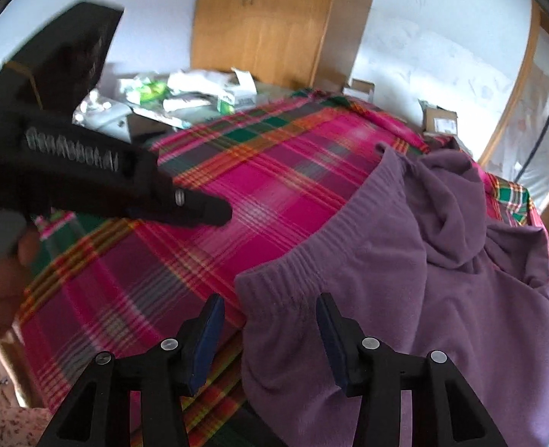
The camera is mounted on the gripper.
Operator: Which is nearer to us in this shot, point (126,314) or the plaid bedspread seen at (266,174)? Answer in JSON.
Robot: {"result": "point (126,314)"}
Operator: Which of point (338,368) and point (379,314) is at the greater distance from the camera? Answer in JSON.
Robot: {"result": "point (379,314)"}
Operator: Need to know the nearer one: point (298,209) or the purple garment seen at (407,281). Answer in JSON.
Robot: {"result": "purple garment seen at (407,281)"}
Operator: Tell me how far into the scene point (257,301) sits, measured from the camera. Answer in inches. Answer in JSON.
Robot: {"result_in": 5.1}
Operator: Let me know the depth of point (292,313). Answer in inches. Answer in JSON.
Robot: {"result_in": 5.0}
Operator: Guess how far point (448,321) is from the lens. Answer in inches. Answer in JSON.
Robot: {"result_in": 5.0}
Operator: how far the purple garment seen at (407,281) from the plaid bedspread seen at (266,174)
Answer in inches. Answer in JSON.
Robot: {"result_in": 6.6}
